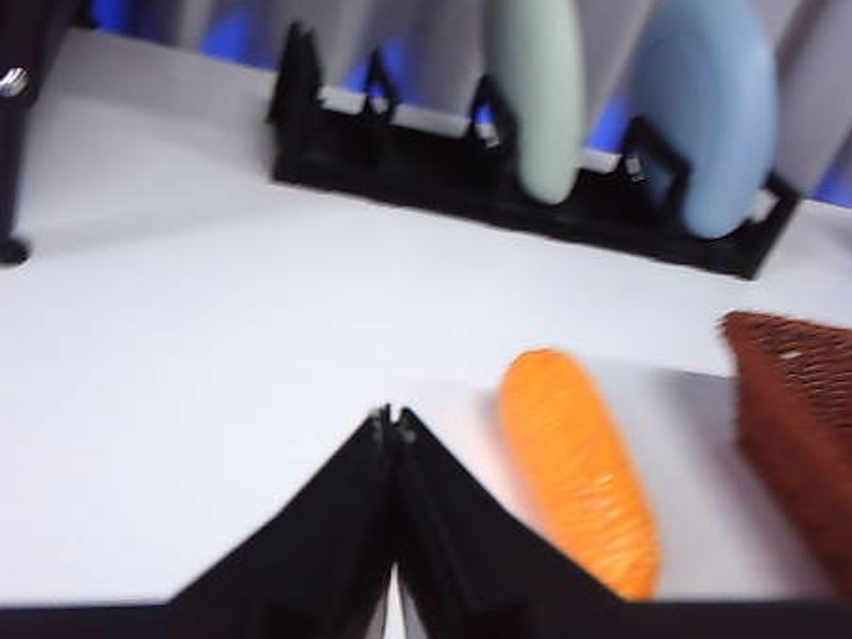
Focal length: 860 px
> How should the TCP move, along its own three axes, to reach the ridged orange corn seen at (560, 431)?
Right 2.9 in, then down 5.0 in, then forward 8.2 in
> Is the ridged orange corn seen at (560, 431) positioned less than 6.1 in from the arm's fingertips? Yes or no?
No
